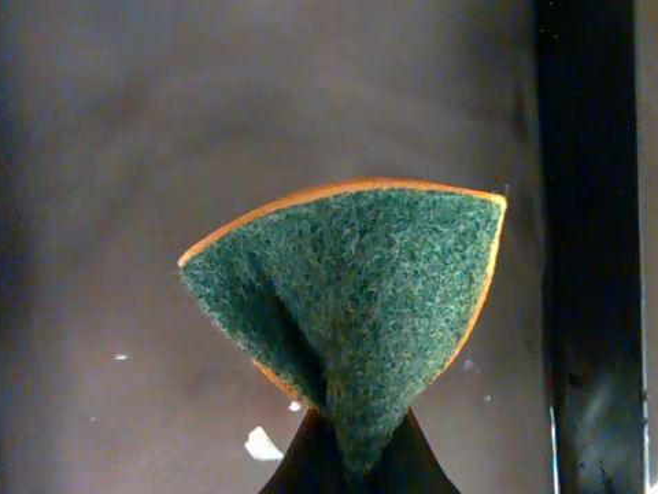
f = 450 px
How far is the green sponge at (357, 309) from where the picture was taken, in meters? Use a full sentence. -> The green sponge at (357, 309) is at a depth of 0.076 m.
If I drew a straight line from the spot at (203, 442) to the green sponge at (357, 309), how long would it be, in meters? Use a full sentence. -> The green sponge at (357, 309) lies at a distance from the spot at (203, 442) of about 0.094 m.
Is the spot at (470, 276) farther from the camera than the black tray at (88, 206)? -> no
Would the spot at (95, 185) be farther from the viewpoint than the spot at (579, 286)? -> yes
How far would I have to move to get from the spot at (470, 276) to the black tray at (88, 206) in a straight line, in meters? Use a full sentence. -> The real-world distance between the spot at (470, 276) and the black tray at (88, 206) is approximately 0.116 m.
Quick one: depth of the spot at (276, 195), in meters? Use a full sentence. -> In camera coordinates, the spot at (276, 195) has a depth of 0.135 m.
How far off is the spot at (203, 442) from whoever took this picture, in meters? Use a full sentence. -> Along the camera's viewing axis, the spot at (203, 442) is 0.142 m out.
